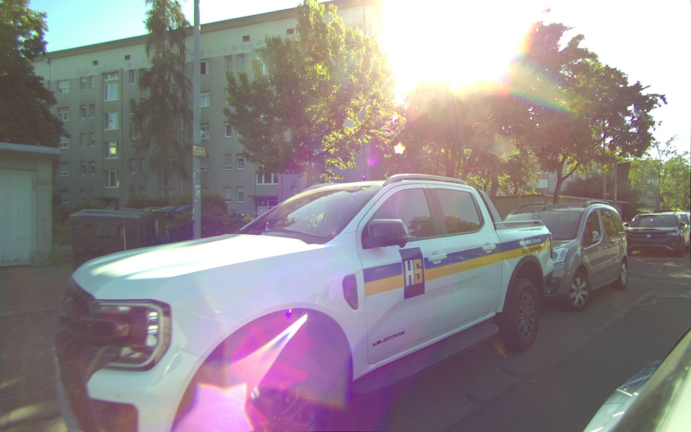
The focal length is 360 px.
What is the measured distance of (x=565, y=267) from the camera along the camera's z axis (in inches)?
209

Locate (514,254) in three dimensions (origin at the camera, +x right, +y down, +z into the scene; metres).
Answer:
(1.84, 0.43, 3.80)

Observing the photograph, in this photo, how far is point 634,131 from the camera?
18.7 meters

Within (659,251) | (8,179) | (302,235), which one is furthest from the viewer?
(659,251)

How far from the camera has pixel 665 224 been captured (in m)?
13.1

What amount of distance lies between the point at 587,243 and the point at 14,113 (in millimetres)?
24842

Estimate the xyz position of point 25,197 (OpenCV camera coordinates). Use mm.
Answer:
(-7704, -346, 8725)

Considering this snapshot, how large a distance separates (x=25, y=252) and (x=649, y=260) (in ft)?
58.1

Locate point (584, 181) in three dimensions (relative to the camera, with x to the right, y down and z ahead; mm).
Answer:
(34692, -4086, 50882)

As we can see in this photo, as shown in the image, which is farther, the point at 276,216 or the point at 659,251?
the point at 659,251

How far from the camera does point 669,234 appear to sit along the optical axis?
41.4ft

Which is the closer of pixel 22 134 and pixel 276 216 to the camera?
pixel 276 216

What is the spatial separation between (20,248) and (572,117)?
1770cm

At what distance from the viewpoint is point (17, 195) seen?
865 centimetres

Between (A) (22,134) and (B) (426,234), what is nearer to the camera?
(B) (426,234)

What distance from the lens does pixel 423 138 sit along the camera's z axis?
21.7 meters

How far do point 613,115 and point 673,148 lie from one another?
2401 inches

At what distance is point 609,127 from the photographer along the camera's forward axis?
2008 cm

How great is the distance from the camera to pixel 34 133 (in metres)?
21.1

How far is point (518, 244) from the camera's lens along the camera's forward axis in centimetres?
389

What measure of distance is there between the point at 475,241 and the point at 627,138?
2100 cm

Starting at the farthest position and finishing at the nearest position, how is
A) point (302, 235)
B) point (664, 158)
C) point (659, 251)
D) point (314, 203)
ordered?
point (664, 158), point (659, 251), point (314, 203), point (302, 235)

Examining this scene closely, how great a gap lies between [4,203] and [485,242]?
10.7 m
